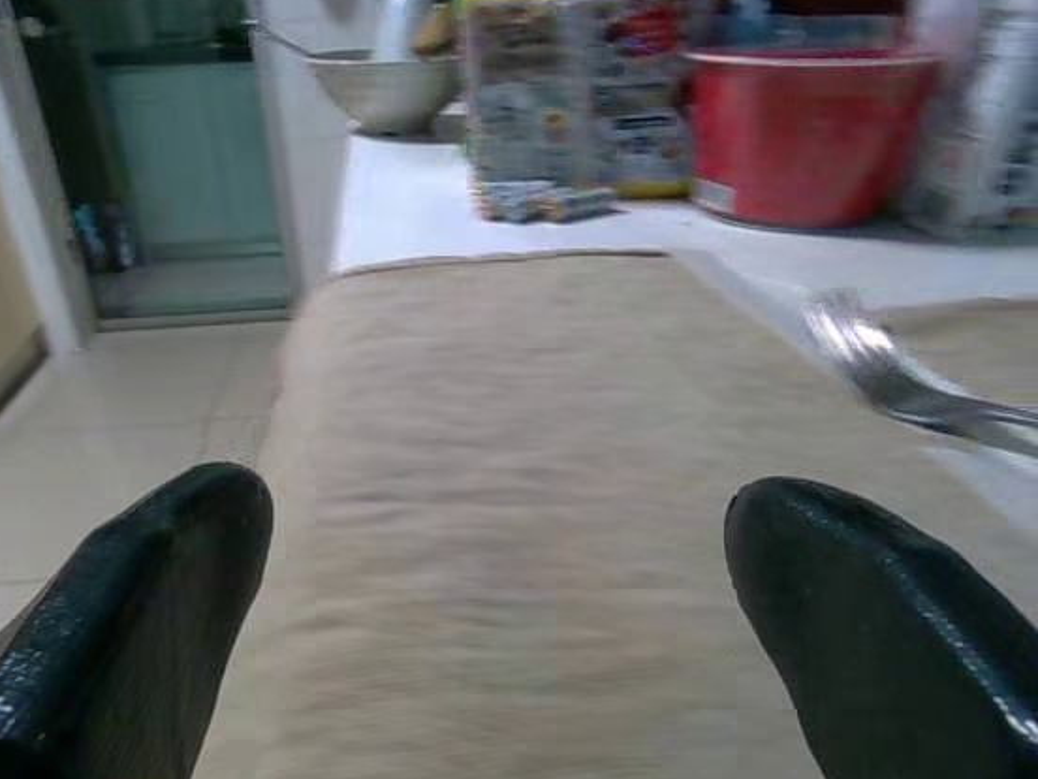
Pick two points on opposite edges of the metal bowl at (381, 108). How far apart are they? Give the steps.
True size ≈ 6.4 cm
Opposite edges: (380, 133), (385, 62)
Apparent size = sqrt((385 - 380)^2 + (133 - 62)^2) = 71 px
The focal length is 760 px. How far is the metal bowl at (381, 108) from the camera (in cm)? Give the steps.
Depth = focal length * true size / apparent size = 760 * 6.4 / 71 = 68.5 cm
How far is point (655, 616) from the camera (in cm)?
16.3
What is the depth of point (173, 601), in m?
0.074
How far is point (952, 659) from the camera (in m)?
0.063
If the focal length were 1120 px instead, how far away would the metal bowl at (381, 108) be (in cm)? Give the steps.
Depth = focal length * true size / apparent size = 1120 * 6.4 / 71 = 101.0 cm
